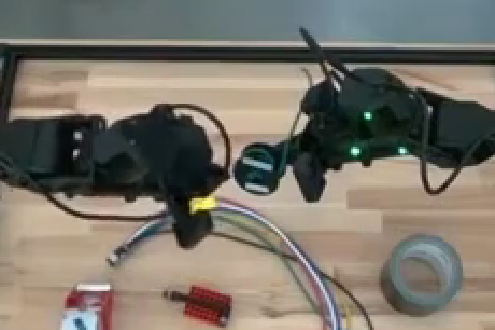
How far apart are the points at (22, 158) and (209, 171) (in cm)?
25.4
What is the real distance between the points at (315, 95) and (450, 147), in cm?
17.5
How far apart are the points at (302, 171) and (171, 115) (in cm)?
17.3
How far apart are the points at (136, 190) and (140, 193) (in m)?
0.009
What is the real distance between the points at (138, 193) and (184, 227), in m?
0.066
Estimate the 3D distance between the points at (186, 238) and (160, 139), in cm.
13.9
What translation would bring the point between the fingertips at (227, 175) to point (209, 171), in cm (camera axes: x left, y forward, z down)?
2.1, -1.9, -0.6
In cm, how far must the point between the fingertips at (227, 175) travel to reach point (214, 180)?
4.0
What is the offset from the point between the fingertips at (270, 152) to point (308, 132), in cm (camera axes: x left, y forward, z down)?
-5.1, -3.3, -2.5
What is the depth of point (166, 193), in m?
0.817
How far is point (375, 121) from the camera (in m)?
0.804
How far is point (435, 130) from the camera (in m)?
0.806
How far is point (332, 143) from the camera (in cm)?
87.9
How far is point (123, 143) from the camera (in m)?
0.692
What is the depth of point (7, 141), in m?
0.708
